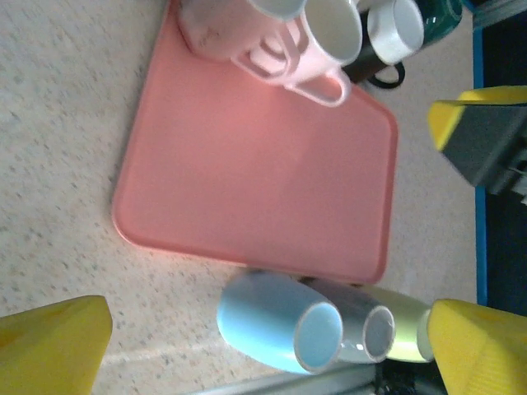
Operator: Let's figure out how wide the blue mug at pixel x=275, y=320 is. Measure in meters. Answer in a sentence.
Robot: Side to side, the width of the blue mug at pixel x=275, y=320 is about 0.07 m.
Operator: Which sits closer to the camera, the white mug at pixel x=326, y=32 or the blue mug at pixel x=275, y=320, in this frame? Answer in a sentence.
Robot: The nearer to the camera, of the white mug at pixel x=326, y=32 and the blue mug at pixel x=275, y=320, is the blue mug.
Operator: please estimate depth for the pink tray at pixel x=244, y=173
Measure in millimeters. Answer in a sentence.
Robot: The z-distance from the camera to the pink tray at pixel x=244, y=173 is 347 mm.
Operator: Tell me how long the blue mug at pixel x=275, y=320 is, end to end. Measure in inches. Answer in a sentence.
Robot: Measured end to end, the blue mug at pixel x=275, y=320 is approximately 5 in.
